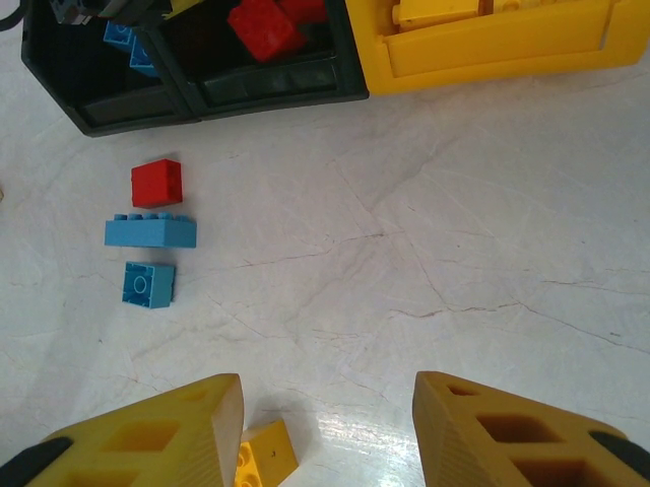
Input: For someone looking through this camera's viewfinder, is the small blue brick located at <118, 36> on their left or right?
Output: left
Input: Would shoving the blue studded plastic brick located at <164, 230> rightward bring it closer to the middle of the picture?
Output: yes
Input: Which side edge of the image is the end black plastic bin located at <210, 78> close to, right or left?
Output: left
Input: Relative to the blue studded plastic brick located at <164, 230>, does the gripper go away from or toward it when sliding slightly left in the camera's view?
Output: toward
